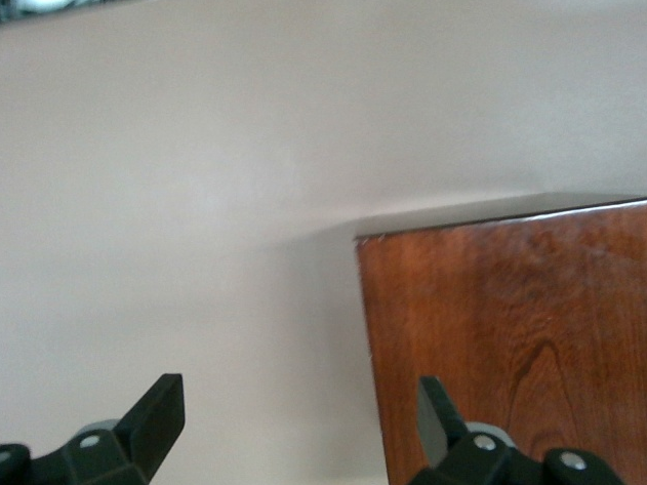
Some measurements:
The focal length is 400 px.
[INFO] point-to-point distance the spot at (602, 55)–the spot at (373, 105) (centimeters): 30.0
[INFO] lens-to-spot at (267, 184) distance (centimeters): 58.3
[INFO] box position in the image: (507, 346)
